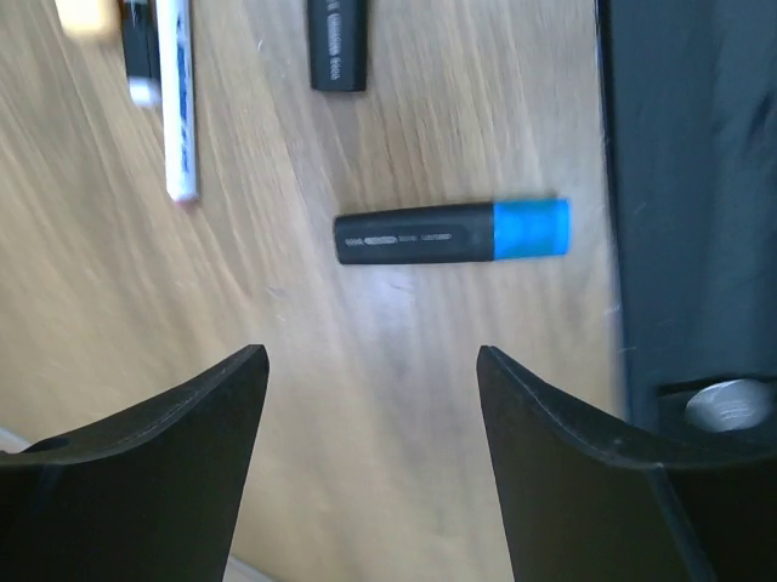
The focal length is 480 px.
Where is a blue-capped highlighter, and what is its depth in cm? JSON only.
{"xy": [519, 229], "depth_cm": 20.7}
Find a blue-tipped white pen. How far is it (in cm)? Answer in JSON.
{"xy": [174, 24], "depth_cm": 19.5}
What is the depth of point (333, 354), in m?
0.258
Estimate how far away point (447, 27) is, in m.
0.195
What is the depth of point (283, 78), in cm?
20.8
